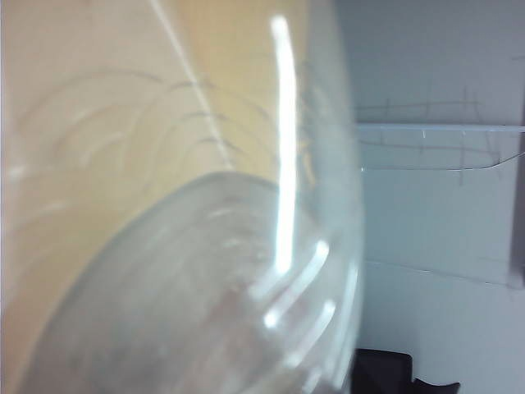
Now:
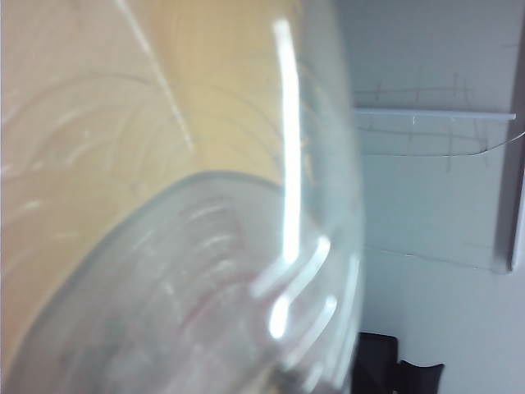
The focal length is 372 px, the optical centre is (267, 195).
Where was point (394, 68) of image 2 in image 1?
[403, 83]
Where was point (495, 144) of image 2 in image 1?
[507, 156]
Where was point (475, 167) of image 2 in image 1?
[487, 181]
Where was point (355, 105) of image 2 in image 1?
[364, 120]
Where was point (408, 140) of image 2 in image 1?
[418, 154]
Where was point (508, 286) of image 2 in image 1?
[524, 302]
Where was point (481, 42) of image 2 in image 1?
[491, 56]
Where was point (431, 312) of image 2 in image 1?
[445, 329]
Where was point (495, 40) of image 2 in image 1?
[505, 54]
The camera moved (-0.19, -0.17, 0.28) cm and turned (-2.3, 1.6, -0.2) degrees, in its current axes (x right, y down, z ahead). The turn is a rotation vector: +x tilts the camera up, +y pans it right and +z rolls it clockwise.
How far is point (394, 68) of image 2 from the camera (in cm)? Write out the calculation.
Match in image 1: (403, 83)
Lens distortion: small
With the camera's turn undone = (403, 83) rotated by (2.3, -1.6, 0.2) degrees = (393, 68)
Parallax in x = 393 − 394 = -1 px, too small to triangulate
Depth ≈ 166.2 cm
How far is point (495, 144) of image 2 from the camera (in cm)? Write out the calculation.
Match in image 1: (507, 156)
Lens distortion: small
With the camera's turn undone = (507, 156) rotated by (2.3, -1.6, 0.2) degrees = (494, 142)
Parallax in y = 142 − 144 = -2 px, too small to triangulate
Depth ≈ 154.4 cm
